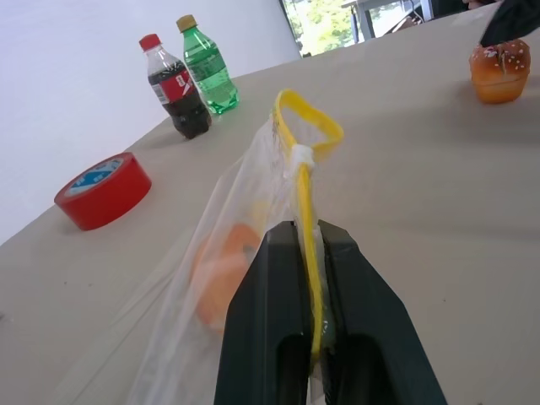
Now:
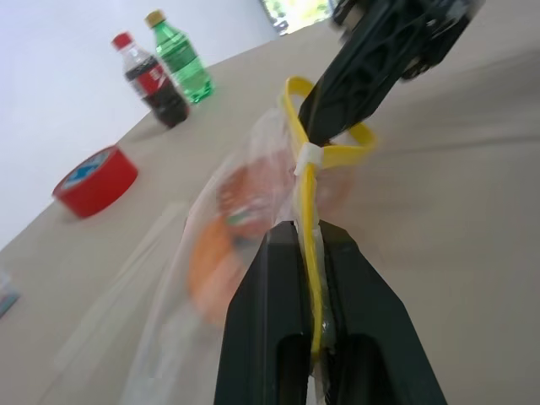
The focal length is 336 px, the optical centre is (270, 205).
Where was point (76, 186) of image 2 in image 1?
[82, 194]
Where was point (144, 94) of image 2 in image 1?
[167, 100]
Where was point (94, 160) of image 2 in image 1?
[105, 166]
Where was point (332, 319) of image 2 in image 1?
on the gripper
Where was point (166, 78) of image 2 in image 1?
[192, 86]
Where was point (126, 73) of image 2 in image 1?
[150, 76]
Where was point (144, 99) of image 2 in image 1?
[166, 105]
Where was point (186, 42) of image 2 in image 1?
[216, 51]
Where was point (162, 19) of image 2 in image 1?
[193, 25]
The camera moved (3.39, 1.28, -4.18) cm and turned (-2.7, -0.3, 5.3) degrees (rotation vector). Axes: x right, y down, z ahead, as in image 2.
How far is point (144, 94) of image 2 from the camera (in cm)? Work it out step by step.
In image 1: (167, 100)
Lens distortion: small
With the camera's turn undone = (167, 100) rotated by (2.7, 0.3, -5.3) degrees = (157, 93)
Parallax in x = 157 - 144 = 13 px
Pixels from centre = 157 - 270 = -113 px
Depth = (focal length * move right - pixels from centre * move ahead) / parallax = (336 * 3.39 - (-113) * (-4.18)) / 13 = (1139.04 - 472.34) / 13 = 666.7 / 13 = 51.3 cm
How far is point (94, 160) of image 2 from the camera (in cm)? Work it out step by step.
In image 1: (105, 166)
Lens distortion: small
With the camera's turn undone = (105, 166) rotated by (2.7, 0.3, -5.3) degrees = (103, 165)
Parallax in x = 103 - 94 = 9 px, too small to triangulate
Estimated depth: about 47.9 cm
